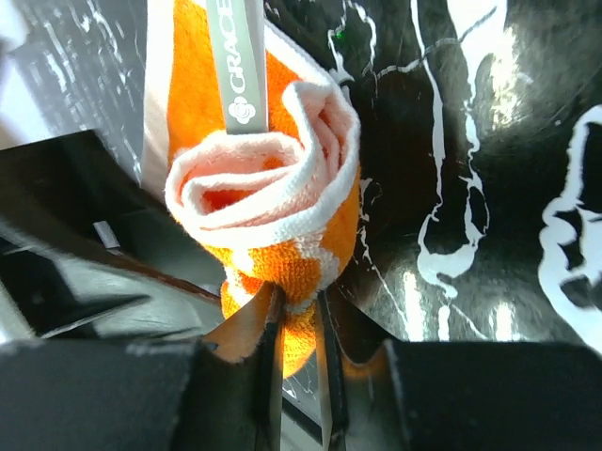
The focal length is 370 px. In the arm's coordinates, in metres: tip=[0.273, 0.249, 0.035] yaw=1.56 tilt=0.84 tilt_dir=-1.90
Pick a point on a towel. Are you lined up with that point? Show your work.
Towel: pixel (268, 201)
Where the gripper would land if lowered straight down: (342, 249)
Offset right in the image ≈ 0.007 m, ignoring height (the point only appears left of the landing spot because of the viewpoint)
Offset up in the image ≈ 0.048 m
Image right, in the arm's axes = (cos(yaw), sin(yaw)) = (cos(1.56), sin(1.56)) = (0.011, 1.000)
Image up, in the arm's axes = (-sin(yaw), cos(yaw)) = (-1.000, 0.011)
Move = offset right × image right + offset up × image up = 0.007 × (0.011, 1.000) + 0.048 × (-1.000, 0.011) = (-0.048, 0.008) m
Target = tip + move = (0.273, 0.249) + (-0.048, 0.008) = (0.225, 0.257) m
Length of the move = √((-0.048)² + 0.008²) = 0.049 m
Lined up (within 0.02 m)? 0.049 ≥ 0.02, so no
